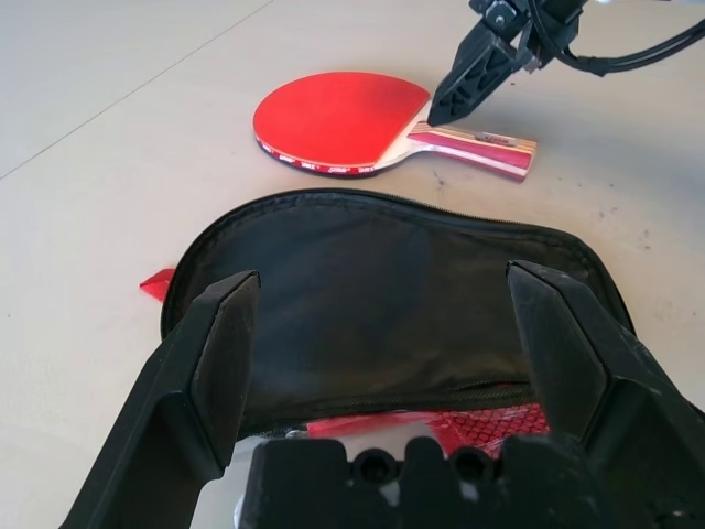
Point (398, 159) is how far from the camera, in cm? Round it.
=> Approximately 36 centimetres.
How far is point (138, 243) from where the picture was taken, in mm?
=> Approximately 314 millimetres.
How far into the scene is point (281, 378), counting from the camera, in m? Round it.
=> Approximately 0.24 metres.
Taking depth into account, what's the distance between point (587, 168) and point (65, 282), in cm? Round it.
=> Approximately 41 centimetres.
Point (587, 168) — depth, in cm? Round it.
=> Approximately 36 centimetres.
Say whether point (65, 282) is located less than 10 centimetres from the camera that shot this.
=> Nope.
